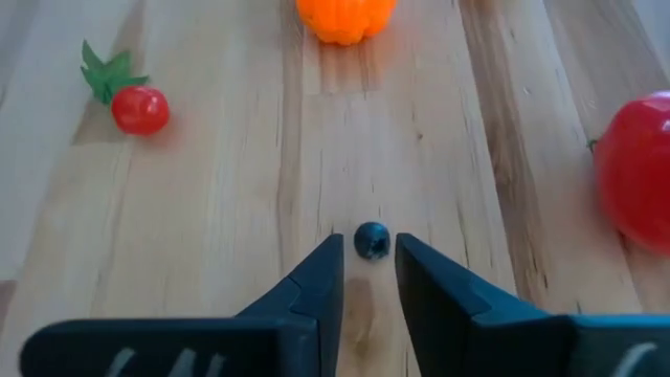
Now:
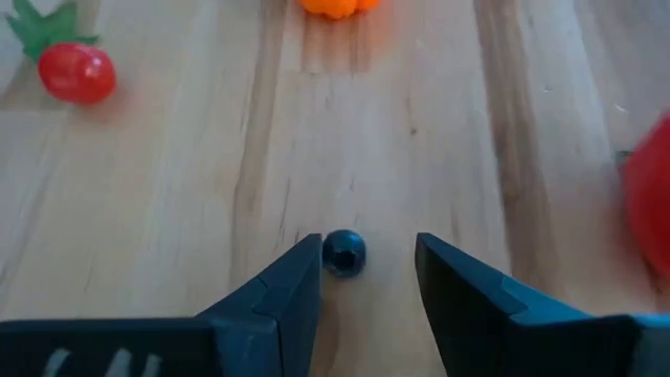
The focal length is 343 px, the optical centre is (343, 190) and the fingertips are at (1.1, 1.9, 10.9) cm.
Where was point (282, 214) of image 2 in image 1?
[317, 214]
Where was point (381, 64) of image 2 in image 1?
[388, 81]
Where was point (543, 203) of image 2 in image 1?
[532, 188]
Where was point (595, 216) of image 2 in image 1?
[574, 196]
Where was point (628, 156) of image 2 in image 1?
[596, 144]
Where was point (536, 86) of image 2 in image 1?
[520, 90]
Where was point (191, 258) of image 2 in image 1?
[245, 256]
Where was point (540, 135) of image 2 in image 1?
[525, 131]
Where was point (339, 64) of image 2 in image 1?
[352, 84]
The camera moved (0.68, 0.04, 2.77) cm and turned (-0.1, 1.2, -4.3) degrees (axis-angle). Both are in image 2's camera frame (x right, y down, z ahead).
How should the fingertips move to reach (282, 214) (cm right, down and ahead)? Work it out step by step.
Same point in image 1: (317, 214)
Lens distortion: small
Without the rotation = (317, 214) rotated by (0.1, -1.2, 4.3) degrees = (308, 211)
Shift in x = 308 − 282 = 26 px
Pixels from centre = 308 − 343 = -35 px
Depth = (focal length × move right − pixels from centre × move ahead) / shift = (343 × 0.68 − (-35) × 2.77) / 26 = (233.24 − (-96.95)) / 26 = 330.19 / 26 = 12.7 cm
Right of the camera = (x − centre x) × depth / focal length = (282 − 343) × 12.7 / 343 = -2.3 cm
Down from the camera = (y − centre y) × depth / focal length = (214 − 190) × 12.7 / 343 = 0.9 cm
From the fingertips = (right, down, depth) − fingertips = (-2.3, 0.9, 12.7) − (1.1, 1.9, 10.9) = (-3.4, -1.0, 1.8) cm
Is that point where the fingertips would close? no
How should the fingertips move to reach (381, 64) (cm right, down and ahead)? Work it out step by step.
Same point in image 1: (388, 81)
Lens distortion: small
Without the rotation = (388, 81) rotated by (0.1, -1.2, 4.3) degrees = (389, 84)
Shift in y = 84 − 64 = 20 px
Pixels from centre = 84 − 190 = -106 px
Depth = (focal length × move down − pixels from centre × move ahead) / shift = (343 × 0.04 − (-106) × 2.77) / 20 = (13.72 − (-293.62)) / 20 = 307.34 / 20 = 15.4 cm
Right of the camera = (x − centre x) × depth / focal length = (381 − 343) × 15.4 / 343 = 1.7 cm
Down from the camera = (y − centre y) × depth / focal length = (64 − 190) × 15.4 / 343 = -5.7 cm
From the fingertips = (right, down, depth) − fingertips = (1.7, -5.7, 15.4) − (1.1, 1.9, 10.9) = (0.6, -7.6, 4.5) cm
Is that point where the fingertips would close? no
